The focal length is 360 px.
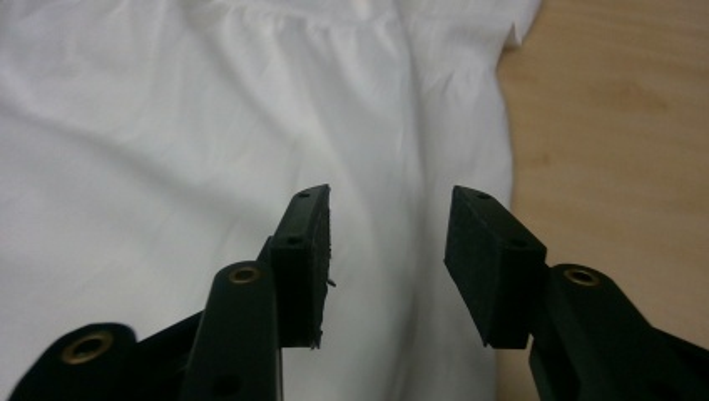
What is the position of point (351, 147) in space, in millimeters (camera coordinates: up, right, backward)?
(30, -1, -206)

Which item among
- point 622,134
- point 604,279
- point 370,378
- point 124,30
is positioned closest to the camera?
point 604,279

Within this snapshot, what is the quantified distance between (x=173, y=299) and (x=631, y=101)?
263 millimetres

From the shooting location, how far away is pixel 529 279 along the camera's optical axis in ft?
0.24

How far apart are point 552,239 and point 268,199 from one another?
0.456 ft

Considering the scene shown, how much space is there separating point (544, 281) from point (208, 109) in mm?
225

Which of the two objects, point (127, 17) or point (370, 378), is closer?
point (370, 378)

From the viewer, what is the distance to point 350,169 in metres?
0.20

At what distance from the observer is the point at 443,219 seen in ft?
0.57

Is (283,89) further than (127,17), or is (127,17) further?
(127,17)

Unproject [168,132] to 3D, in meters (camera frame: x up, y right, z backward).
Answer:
(0.043, -0.118, -0.229)

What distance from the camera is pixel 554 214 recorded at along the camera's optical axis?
16.9cm

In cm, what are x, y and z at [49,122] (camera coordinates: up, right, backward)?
(5.4, -21.2, -25.1)

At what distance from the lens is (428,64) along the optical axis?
0.24 meters

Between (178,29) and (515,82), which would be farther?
(178,29)

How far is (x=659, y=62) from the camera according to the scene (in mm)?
215

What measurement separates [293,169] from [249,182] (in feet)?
0.08

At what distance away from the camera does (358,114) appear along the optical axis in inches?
8.68

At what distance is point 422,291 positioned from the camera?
156mm

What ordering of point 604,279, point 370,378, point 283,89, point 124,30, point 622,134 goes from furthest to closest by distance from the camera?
point 124,30 → point 283,89 → point 622,134 → point 370,378 → point 604,279

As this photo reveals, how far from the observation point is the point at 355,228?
17.7cm

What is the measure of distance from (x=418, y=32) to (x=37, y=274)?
273 mm

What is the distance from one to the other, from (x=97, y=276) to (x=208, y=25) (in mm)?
215
